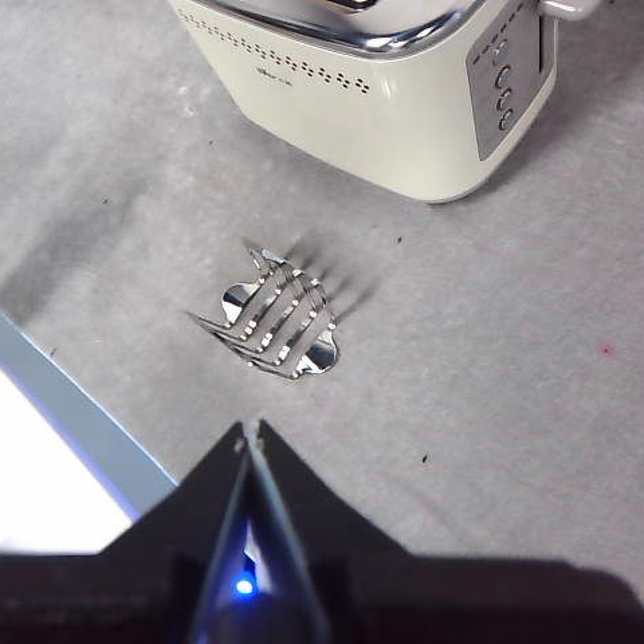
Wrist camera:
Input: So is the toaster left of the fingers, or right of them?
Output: right
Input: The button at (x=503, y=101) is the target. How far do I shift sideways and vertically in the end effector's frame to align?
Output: 15.4 cm to the right / 6.2 cm up
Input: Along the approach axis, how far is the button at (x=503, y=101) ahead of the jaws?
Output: 29.0 cm
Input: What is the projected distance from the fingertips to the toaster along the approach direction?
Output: 25.1 cm
